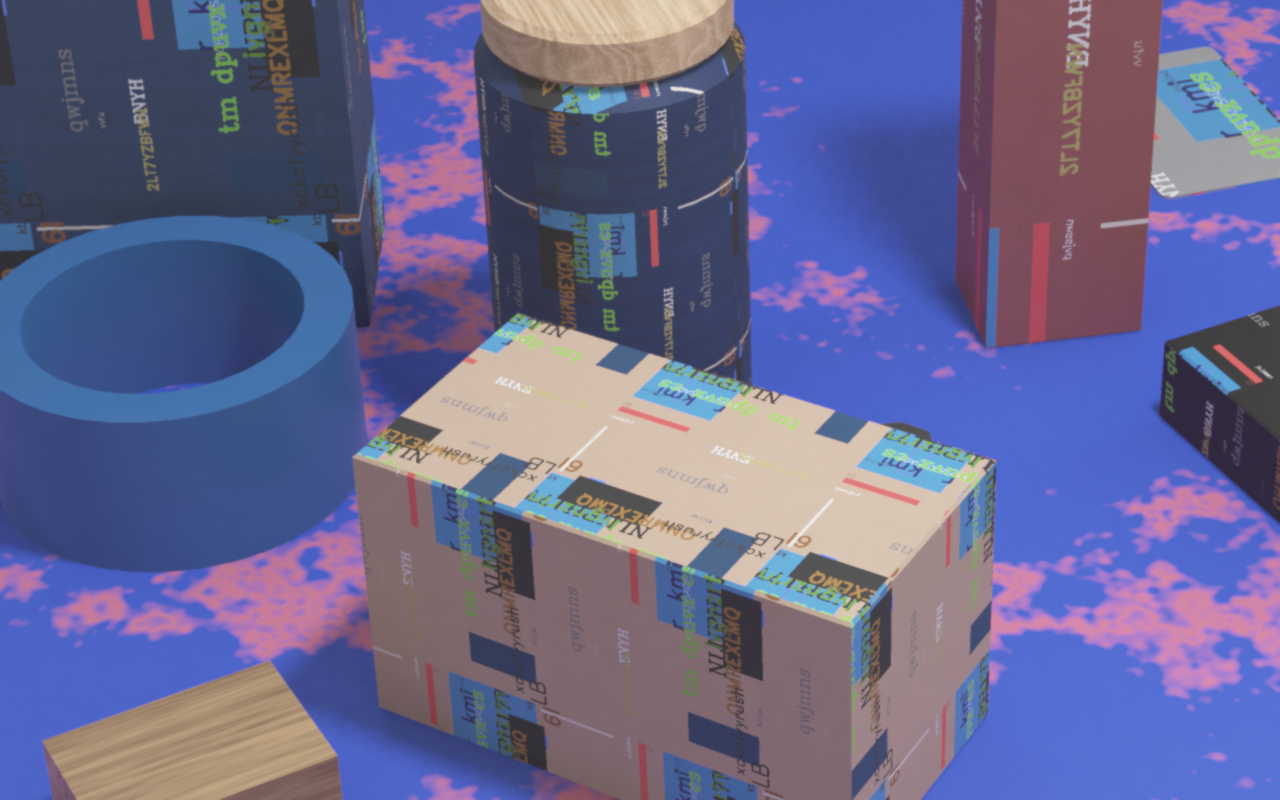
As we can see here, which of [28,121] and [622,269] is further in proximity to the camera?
[28,121]

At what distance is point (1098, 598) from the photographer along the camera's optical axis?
79.5 centimetres

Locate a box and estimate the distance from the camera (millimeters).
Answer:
(675, 577), 688 millimeters

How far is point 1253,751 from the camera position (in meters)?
0.744

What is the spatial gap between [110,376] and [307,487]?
88 millimetres

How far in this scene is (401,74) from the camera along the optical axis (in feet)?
3.415

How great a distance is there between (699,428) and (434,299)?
21.2cm

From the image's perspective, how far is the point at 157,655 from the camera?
790mm

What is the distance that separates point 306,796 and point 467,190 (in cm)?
30.0

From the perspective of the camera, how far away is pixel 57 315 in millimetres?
856

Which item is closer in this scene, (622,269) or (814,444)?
(814,444)

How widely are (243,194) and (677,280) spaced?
147mm

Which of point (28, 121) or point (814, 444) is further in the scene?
point (28, 121)

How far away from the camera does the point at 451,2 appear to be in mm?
1083

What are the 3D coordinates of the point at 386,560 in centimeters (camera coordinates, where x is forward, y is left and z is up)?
(73.9, 6.0, -3.8)

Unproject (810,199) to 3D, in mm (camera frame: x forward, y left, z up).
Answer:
(964, -53, 62)

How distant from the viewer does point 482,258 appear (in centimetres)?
94.2

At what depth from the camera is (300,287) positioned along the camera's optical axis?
2.768ft
